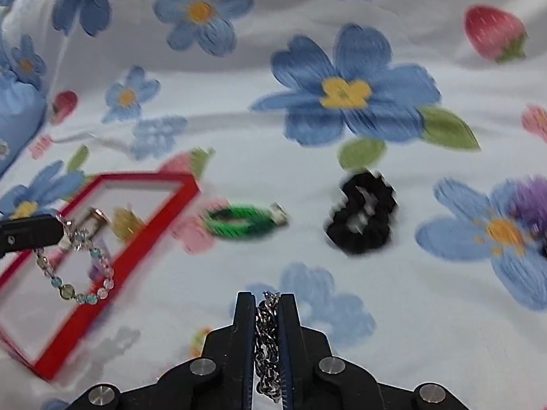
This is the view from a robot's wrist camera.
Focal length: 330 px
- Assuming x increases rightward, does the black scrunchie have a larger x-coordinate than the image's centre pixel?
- yes
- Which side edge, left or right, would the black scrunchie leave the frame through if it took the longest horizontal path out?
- left
